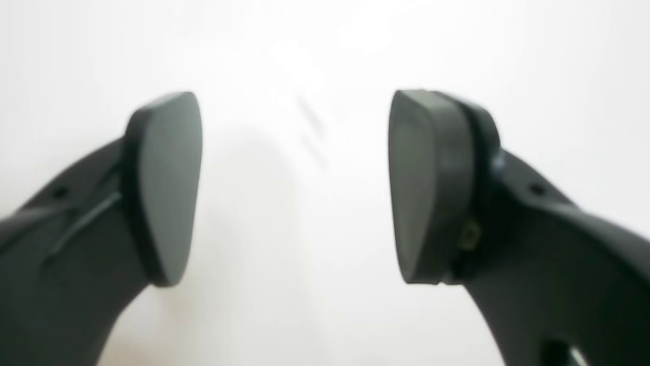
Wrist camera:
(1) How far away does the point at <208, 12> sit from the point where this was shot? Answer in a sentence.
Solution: From where the picture was taken, the point at <208, 12> is about 191 mm away.
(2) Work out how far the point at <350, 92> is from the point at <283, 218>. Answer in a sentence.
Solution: The vector from the point at <350, 92> to the point at <283, 218> has a length of 57 mm.
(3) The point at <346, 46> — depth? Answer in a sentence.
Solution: From the viewpoint of this photo, the point at <346, 46> is 185 mm away.
